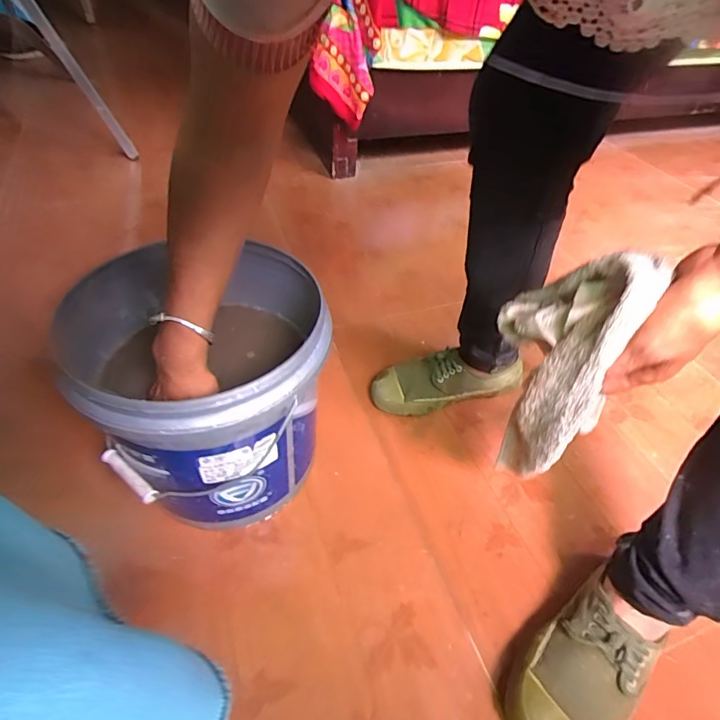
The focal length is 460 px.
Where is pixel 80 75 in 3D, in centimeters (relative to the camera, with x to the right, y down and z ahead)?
(-75.0, -76.3, 123.4)

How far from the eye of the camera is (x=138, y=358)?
549 mm

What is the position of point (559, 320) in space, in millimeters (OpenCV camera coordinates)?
(155, -31, 356)

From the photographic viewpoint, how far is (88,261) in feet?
4.299

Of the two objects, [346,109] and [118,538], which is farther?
[346,109]

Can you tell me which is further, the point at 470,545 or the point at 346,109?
the point at 346,109

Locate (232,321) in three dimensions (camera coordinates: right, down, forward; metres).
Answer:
(-0.165, -0.050, 0.595)

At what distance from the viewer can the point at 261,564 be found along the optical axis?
541mm

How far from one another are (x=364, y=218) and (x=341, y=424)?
716mm

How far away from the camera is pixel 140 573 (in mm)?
513

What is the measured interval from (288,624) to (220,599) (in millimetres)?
80

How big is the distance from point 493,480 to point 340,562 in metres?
0.239

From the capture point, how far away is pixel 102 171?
1437 millimetres

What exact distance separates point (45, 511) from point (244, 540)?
23.1cm

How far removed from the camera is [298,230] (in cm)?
115.4

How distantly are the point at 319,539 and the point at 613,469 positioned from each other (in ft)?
1.444

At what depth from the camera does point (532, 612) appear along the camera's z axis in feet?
1.712

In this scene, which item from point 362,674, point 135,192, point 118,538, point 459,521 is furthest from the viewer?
point 135,192

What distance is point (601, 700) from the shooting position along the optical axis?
429 millimetres

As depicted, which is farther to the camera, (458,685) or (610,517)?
(610,517)

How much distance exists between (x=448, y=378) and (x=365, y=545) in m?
0.265

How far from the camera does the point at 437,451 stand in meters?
0.663

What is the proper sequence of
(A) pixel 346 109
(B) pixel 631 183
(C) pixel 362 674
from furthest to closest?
(B) pixel 631 183 → (A) pixel 346 109 → (C) pixel 362 674
